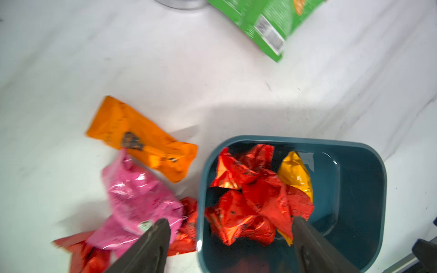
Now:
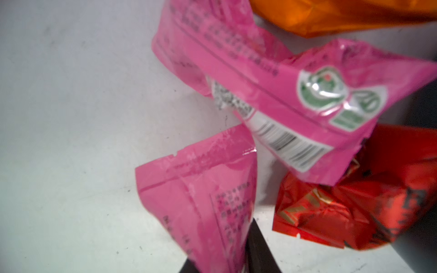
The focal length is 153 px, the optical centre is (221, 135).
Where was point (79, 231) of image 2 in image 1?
out of view
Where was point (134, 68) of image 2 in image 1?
[69, 181]
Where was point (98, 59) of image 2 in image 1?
[47, 180]
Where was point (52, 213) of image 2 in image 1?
out of view
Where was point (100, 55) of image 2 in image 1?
[48, 179]
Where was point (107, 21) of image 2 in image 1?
[53, 164]
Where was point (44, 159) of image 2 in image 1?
out of view
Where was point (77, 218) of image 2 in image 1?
out of view
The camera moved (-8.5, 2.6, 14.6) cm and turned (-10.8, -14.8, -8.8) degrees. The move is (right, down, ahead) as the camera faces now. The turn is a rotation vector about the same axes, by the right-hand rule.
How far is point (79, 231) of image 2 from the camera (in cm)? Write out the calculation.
Match in image 1: out of view, so can't triangulate
Estimated depth ≈ 12.8 cm
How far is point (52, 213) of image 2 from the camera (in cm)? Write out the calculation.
Match in image 1: out of view, so can't triangulate
Estimated depth ≈ 12.6 cm
